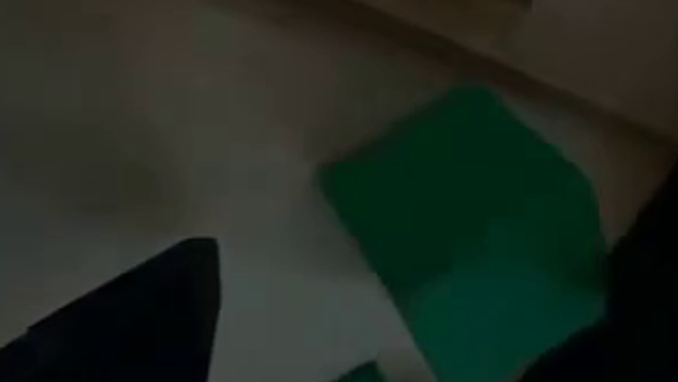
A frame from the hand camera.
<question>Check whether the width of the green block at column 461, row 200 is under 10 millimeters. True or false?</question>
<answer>false</answer>
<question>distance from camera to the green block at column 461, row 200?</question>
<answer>10.6 centimeters</answer>
